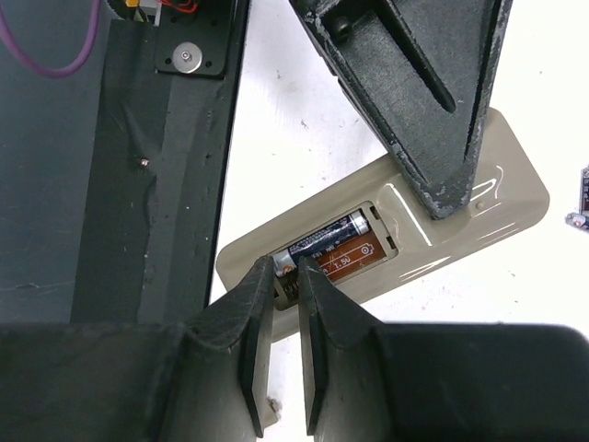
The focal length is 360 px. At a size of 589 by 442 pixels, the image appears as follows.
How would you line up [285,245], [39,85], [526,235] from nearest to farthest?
[285,245] → [526,235] → [39,85]

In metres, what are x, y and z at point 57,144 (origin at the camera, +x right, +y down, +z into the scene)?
(-0.237, -0.076, 0.361)

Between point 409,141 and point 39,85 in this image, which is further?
point 39,85

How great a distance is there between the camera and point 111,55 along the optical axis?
35.4 centimetres

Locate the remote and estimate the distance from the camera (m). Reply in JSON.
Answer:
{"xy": [502, 189], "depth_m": 0.124}

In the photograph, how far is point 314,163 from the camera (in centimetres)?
33.4

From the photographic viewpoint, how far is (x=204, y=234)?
0.343 m

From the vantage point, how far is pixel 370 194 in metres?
0.139

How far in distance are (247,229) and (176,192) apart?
0.077 metres

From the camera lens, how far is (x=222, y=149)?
343mm

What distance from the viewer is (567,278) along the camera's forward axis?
31.0 centimetres

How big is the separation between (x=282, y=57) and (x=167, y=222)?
0.624 ft

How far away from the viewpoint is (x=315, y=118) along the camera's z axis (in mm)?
335

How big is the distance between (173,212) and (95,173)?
3.53 inches

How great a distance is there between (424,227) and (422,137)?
3.3cm

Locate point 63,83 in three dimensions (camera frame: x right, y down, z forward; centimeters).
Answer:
(-23.1, -13.8, 36.2)

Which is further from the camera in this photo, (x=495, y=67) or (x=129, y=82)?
(x=129, y=82)

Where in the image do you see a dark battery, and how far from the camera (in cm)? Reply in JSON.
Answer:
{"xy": [327, 247], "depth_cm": 14.6}

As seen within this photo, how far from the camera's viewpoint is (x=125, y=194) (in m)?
0.351
